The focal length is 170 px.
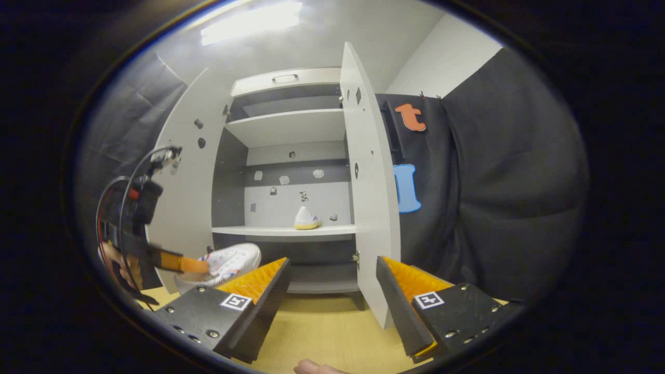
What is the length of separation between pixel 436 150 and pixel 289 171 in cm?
92.6

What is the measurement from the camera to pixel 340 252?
682 millimetres

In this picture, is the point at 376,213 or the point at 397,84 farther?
the point at 397,84

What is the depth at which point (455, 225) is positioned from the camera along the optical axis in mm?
916

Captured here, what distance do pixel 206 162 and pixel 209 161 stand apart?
0.71 inches

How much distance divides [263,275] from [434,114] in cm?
135.7

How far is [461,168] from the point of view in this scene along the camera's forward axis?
880mm

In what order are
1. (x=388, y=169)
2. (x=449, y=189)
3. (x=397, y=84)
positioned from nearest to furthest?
(x=388, y=169) < (x=449, y=189) < (x=397, y=84)

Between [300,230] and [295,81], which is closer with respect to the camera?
[300,230]

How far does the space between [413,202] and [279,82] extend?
3.356ft

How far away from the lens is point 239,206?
70.8cm

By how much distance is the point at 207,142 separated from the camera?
0.425 metres

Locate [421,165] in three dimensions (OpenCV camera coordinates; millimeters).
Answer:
(553, -179, 937)

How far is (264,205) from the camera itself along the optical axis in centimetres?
77.2

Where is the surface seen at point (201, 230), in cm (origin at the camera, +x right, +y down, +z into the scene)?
(-41.4, 14.0, 38.6)

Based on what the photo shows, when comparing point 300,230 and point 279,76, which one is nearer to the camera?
point 300,230

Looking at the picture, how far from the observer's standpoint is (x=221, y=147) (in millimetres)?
539

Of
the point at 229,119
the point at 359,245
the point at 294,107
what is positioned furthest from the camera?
the point at 294,107

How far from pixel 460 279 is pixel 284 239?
125.5 centimetres

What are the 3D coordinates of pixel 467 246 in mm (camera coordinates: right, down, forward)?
(931, 437, 817)

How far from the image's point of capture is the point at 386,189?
0.211m

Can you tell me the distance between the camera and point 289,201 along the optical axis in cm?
77.7

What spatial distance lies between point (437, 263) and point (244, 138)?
147.4cm
